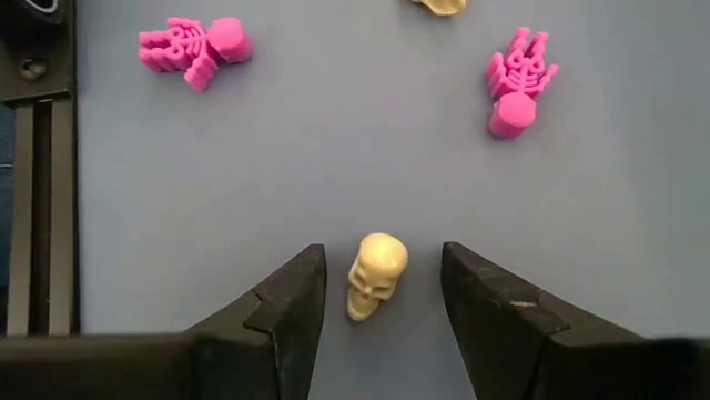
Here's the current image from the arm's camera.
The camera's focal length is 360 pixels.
Q: Checking: how far is the cream skull from my camera right now?
A. 0.27 meters
B. 0.10 meters
C. 0.06 meters
D. 0.16 meters
A: B
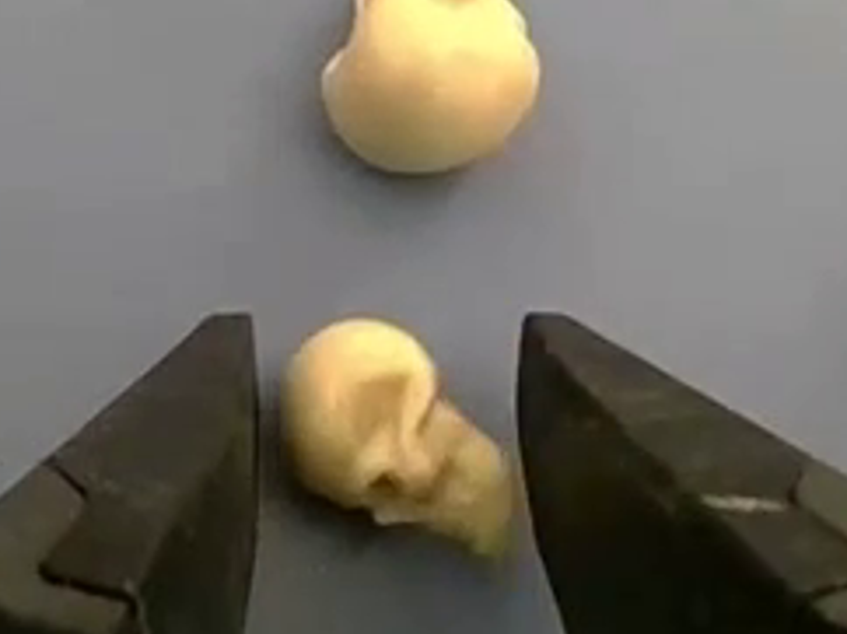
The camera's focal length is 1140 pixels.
Q: Checking: how far is the cream skull trinket from my camera right now?
A. 0.01 meters
B. 0.05 meters
C. 0.10 meters
D. 0.02 meters
A: C
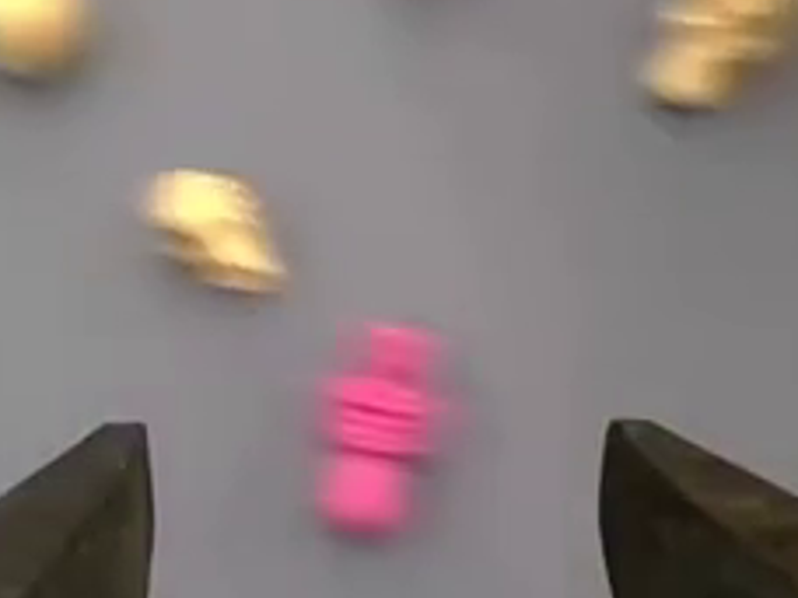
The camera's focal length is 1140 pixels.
Q: Checking: how far is the cream skull from my camera right now?
A. 0.39 meters
B. 0.05 meters
C. 0.20 meters
D. 0.10 meters
A: C
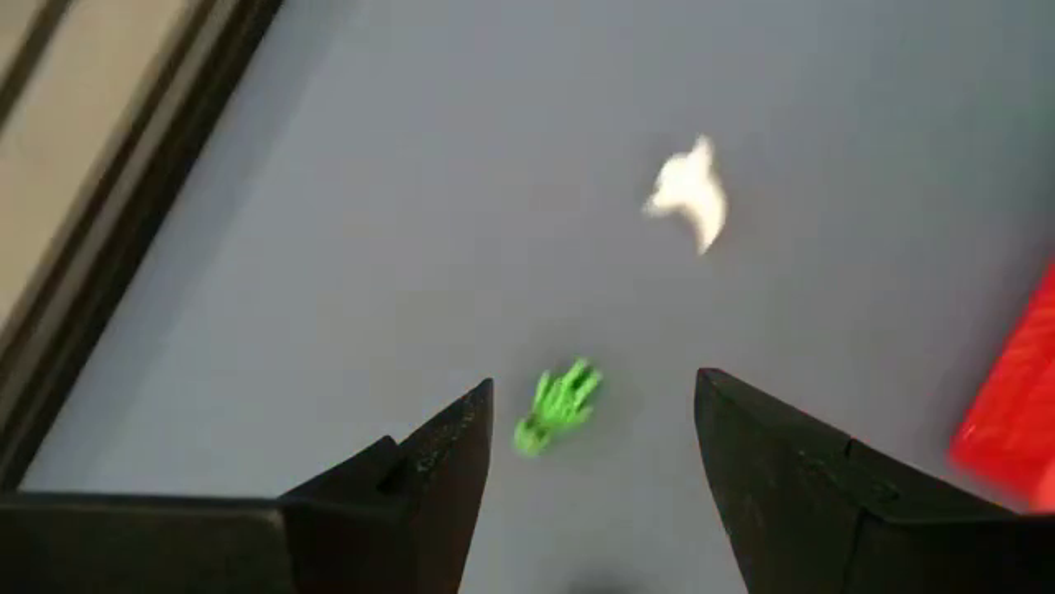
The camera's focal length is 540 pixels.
Q: Checking: how far is the green trinket from my camera right now?
A. 0.18 meters
B. 0.11 meters
A: A
